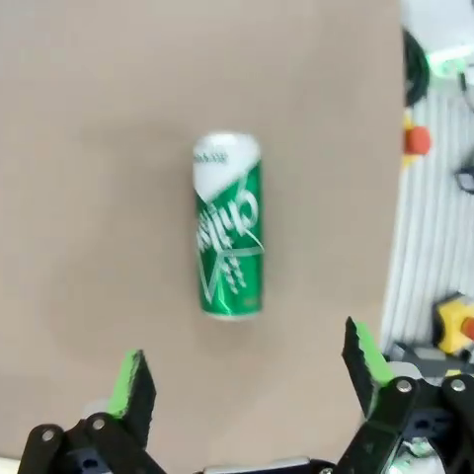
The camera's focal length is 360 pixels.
In the real world, how wide is the can?
1) 5cm
2) 3cm
1

Give the depth of the can relative to the camera.
1) 25cm
2) 6cm
3) 12cm
1

how long the can is?
1) 21cm
2) 14cm
3) 6cm
4) 9cm
2

